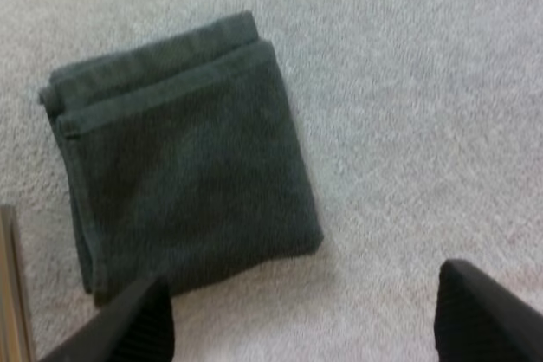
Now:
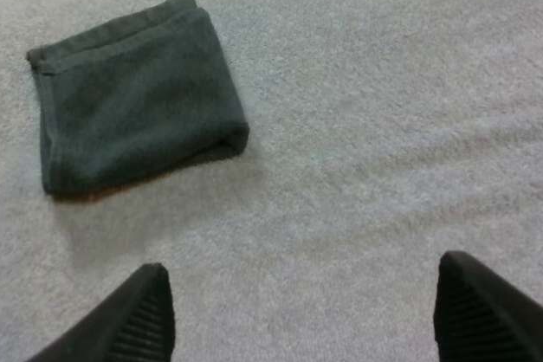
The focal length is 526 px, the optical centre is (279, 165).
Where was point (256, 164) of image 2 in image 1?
[327, 265]
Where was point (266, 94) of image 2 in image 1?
[341, 167]
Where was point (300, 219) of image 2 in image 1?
[375, 343]
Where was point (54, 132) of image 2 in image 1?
[91, 227]
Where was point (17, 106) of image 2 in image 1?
[35, 153]
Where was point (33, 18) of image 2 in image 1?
[35, 10]
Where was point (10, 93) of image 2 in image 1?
[24, 134]
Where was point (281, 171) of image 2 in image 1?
[355, 278]
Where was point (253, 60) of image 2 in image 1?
[327, 111]
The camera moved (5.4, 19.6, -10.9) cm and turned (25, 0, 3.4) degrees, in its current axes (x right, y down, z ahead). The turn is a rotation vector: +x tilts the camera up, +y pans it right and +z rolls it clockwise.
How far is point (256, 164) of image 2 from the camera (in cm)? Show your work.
Same point in image 1: (327, 265)
Lens distortion: small
Corrected for the turn = (327, 265) rotated by (-25, 0, -3.4) degrees = (352, 540)
Parallax in y = 540 - 164 = 376 px
Pixels from centre = 540 - 165 = 375 px
Depth = (focal length * move down - pixels from centre * move ahead) / parallax = (526 * 19.6 - 375 * (-10.9)) / 376 = (10309.6 - (-4087.5)) / 376 = 14397.1 / 376 = 38.3 cm
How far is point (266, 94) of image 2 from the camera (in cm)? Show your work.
Same point in image 1: (341, 167)
Lens distortion: small
Corrected for the turn = (341, 167) rotated by (-25, 0, -3.4) degrees = (355, 408)
Parallax in y = 408 - 94 = 314 px
Pixels from centre = 408 - 165 = 243 px
Depth = (focal length * move down - pixels from centre * move ahead) / parallax = (526 * 19.6 - 243 * (-10.9)) / 314 = (10309.6 - (-2648.7)) / 314 = 12958.3 / 314 = 41.3 cm
